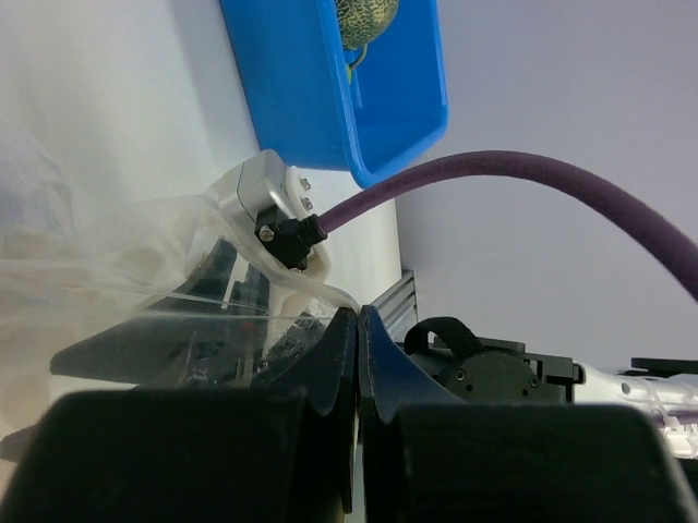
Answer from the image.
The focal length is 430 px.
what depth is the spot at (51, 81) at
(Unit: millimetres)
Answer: 266 mm
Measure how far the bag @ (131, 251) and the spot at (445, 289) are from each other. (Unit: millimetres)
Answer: 628 mm
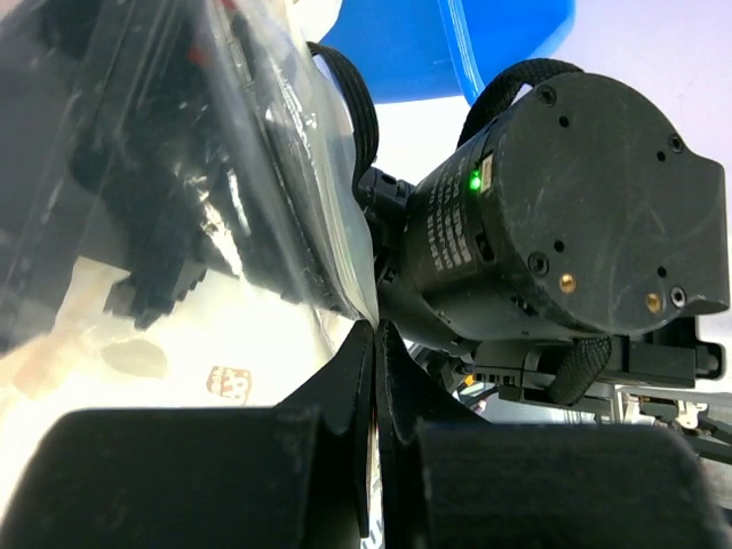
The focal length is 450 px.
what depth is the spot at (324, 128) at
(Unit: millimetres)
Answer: 146 mm
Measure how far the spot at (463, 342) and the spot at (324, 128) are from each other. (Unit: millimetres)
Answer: 92 mm
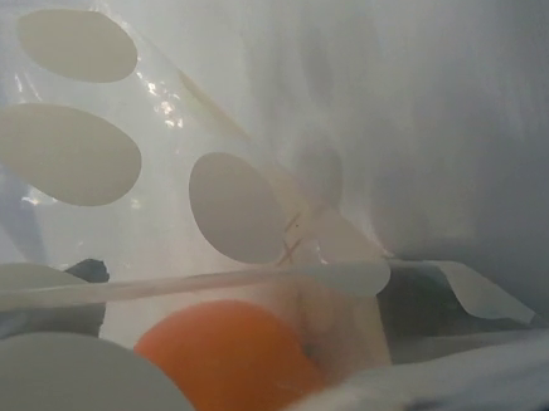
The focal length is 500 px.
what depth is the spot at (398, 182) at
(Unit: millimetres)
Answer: 141 mm
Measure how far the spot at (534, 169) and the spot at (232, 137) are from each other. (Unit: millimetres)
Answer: 120 mm
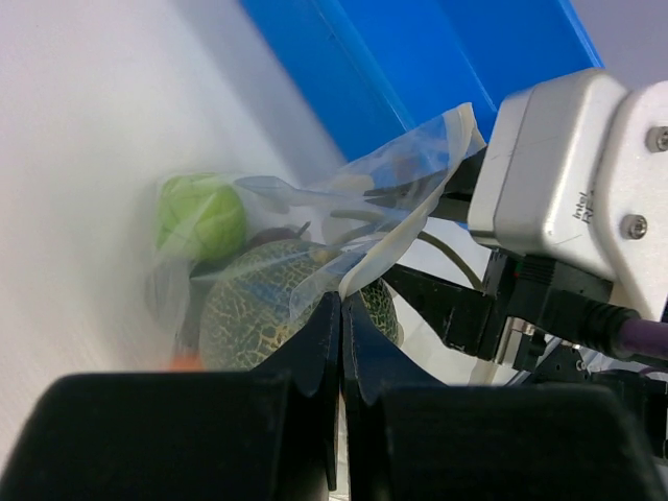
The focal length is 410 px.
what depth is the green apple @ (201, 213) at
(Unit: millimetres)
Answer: 303 mm
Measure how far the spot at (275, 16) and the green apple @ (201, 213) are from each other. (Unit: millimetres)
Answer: 189 mm
